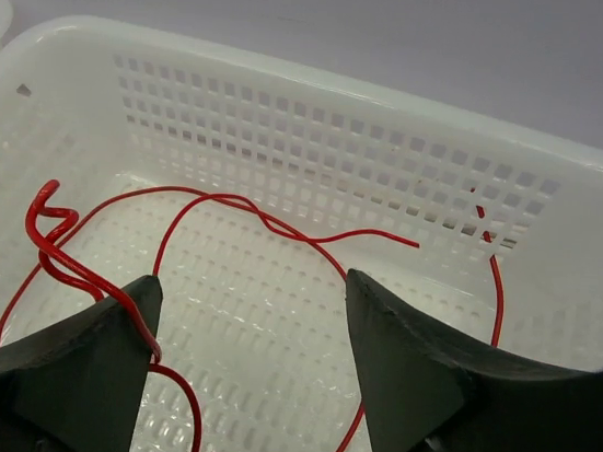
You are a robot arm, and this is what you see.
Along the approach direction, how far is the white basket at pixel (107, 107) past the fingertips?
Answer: I'd say 158mm.
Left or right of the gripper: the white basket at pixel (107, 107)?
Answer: Left.
